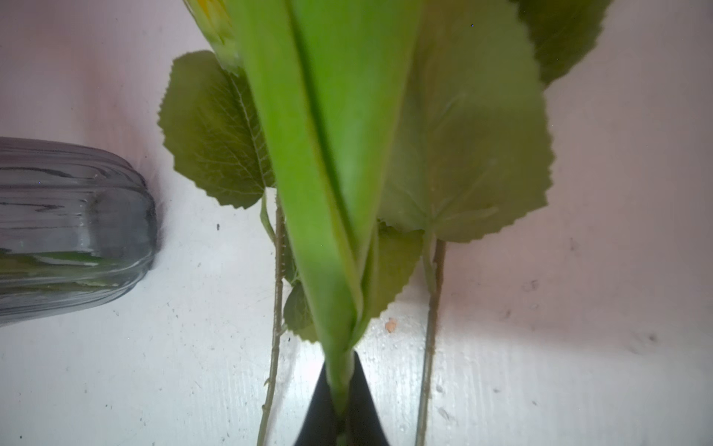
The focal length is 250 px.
Which of these two is further from the camera: the surface at column 129, row 103, the surface at column 387, row 414? The surface at column 129, row 103.
Which is further into the scene, the surface at column 101, row 283 or the surface at column 613, row 145? The surface at column 101, row 283.
is the surface at column 251, row 348 further away than 300 millimetres from cam No.
Guess how far the surface at column 95, row 222 is from the lens. A rough figure will do. Don't use digits. One hundred forty-eight millimetres.
camera to the surface at column 629, row 259 distance pls
A rough figure will do. Don't use digits. Ninety-five millimetres.
